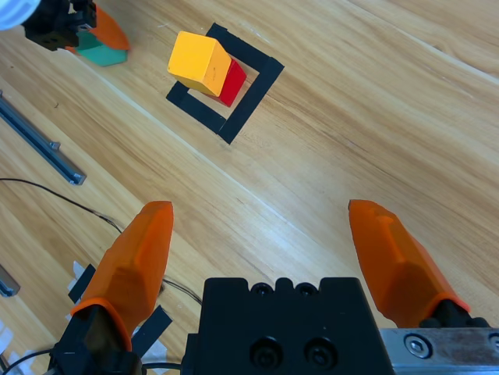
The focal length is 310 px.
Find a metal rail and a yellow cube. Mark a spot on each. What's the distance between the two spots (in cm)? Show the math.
Metal rail: pixel (39, 141), depth ~ 39.9 cm
Yellow cube: pixel (199, 63), depth ~ 26.5 cm
Gap in the image plane ~ 23.7 cm
Depth gap = 39.9 - 26.5 = 13.4 cm
Distance = sqrt(gap in the image plane**2 + depth gap**2) = sqrt(23.7**2 + 13.4**2) = 27.2 cm
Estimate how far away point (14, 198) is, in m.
0.427
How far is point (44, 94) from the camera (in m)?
0.417
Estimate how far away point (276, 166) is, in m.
0.326
